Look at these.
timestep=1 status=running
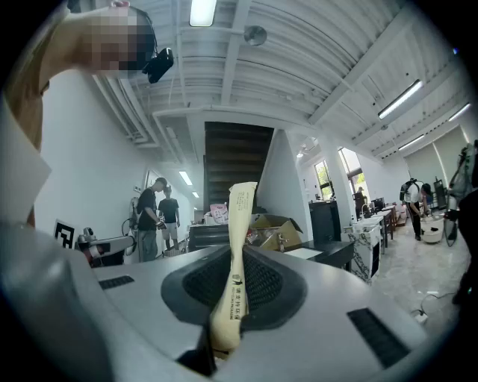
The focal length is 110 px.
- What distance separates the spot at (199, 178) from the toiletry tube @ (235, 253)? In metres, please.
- 4.16 m
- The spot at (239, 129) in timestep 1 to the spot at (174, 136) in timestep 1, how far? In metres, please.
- 1.20 m
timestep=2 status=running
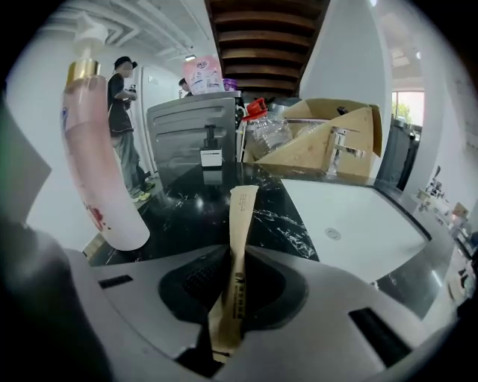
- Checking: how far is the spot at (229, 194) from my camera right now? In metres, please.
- 0.23 m
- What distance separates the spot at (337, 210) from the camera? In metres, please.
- 0.20 m
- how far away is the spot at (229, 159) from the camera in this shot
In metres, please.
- 0.56 m
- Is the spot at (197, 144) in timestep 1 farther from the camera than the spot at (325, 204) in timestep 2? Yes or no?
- Yes
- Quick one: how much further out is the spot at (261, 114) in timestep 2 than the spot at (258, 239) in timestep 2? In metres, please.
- 0.28 m
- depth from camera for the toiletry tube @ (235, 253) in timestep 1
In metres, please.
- 0.10 m
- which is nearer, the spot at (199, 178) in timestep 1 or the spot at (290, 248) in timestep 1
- The spot at (290, 248) in timestep 1
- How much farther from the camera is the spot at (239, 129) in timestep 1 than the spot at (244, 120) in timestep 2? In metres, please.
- 1.50 m
